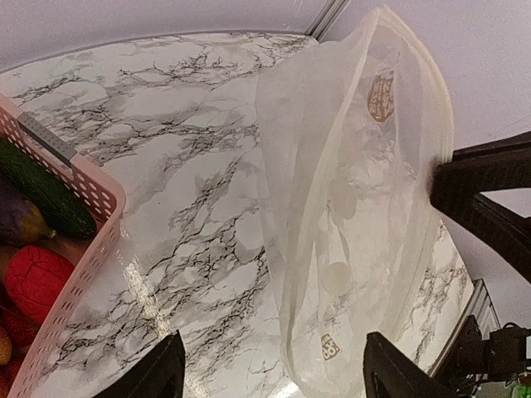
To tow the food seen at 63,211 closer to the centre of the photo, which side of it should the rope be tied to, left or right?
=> right
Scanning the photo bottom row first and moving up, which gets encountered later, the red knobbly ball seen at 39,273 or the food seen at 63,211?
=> the food
